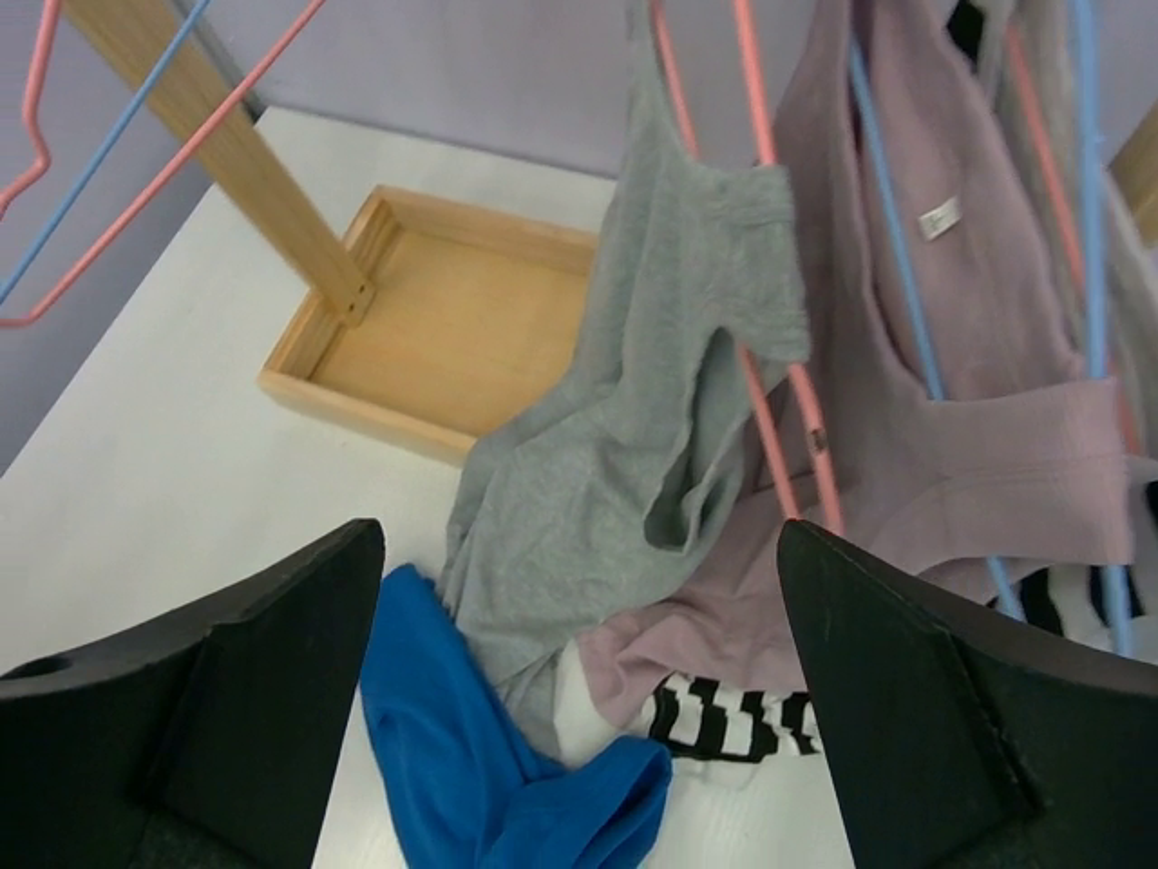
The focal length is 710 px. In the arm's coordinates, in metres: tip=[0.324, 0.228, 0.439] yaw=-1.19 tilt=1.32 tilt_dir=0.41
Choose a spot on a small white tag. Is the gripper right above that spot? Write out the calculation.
Small white tag: at (943, 218)
Spot straight below the gripper: (653, 710)
Gap right in the image: about 0.127 m
Gap up in the image: about 0.141 m
Image right, in the arm's axes = (cos(yaw), sin(yaw)) = (cos(-1.19), sin(-1.19)) = (0.372, -0.928)
Image up, in the arm's axes = (-sin(yaw), cos(yaw)) = (0.928, 0.372)
Move = gap right * image right + gap up * image up = 0.127 * (0.372, -0.928) + 0.141 * (0.928, 0.372) = (0.178, -0.065) m
Target = tip + move = (0.324, 0.228) + (0.178, -0.065) = (0.502, 0.163) m
Distance to move = sqrt(0.178^2 + (-0.065)^2) = 0.189 m
Lined up (within 0.02 m)? 0.189 >= 0.02, so no
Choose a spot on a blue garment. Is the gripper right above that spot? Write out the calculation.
Blue garment: at (476, 797)
Spot straight below the gripper: (653, 710)
Gap right in the image: about -0.118 m
Gap up in the image: about -0.058 m
Image right, in the arm's axes = (cos(yaw), sin(yaw)) = (cos(-1.19), sin(-1.19)) = (0.372, -0.928)
Image up, in the arm's axes = (-sin(yaw), cos(yaw)) = (0.928, 0.372)
Move = gap right * image right + gap up * image up = -0.118 * (0.372, -0.928) + (-0.058) * (0.928, 0.372) = (-0.098, 0.088) m
Target = tip + move = (0.324, 0.228) + (-0.098, 0.088) = (0.226, 0.316) m
Distance to move = sqrt((-0.098)^2 + 0.088^2) = 0.132 m
Lined up (within 0.02 m)? 0.132 >= 0.02, so no
